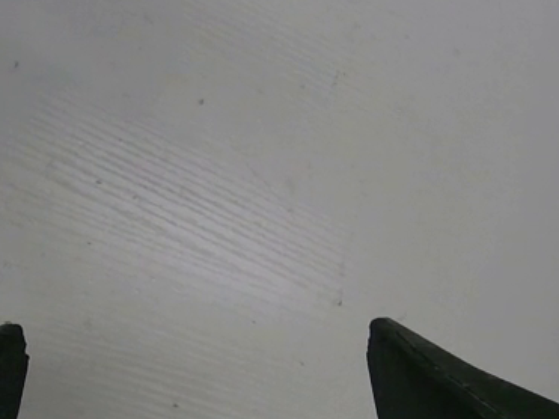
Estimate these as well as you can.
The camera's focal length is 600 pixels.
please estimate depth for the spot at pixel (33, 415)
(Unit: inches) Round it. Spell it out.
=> ten inches
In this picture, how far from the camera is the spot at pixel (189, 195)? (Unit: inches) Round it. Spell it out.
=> eleven inches
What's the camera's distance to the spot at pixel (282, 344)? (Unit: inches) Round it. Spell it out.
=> twelve inches
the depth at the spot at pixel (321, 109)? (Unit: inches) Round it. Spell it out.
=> thirteen inches
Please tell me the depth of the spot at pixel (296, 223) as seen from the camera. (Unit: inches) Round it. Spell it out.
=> twelve inches
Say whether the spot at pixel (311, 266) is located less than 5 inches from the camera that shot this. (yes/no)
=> no
